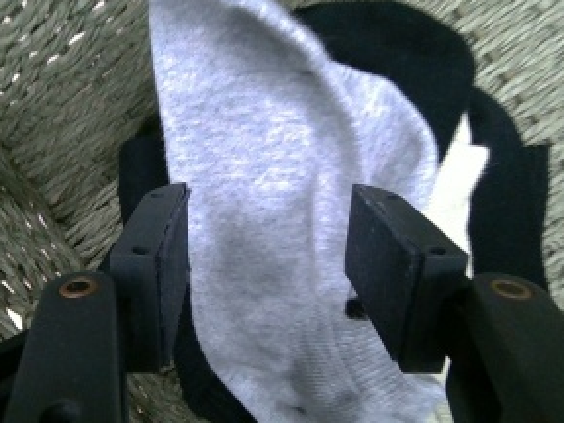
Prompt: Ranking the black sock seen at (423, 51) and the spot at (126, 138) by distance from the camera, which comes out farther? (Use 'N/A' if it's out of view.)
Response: The spot at (126, 138).

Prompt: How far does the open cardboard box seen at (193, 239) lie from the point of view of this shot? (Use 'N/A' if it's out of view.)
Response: N/A

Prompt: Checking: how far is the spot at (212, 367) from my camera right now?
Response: Approximately 13.4 centimetres.

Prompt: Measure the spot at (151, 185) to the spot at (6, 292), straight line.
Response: Approximately 5.6 centimetres.

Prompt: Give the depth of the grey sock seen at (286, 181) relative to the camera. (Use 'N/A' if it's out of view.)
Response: Approximately 13.0 centimetres.

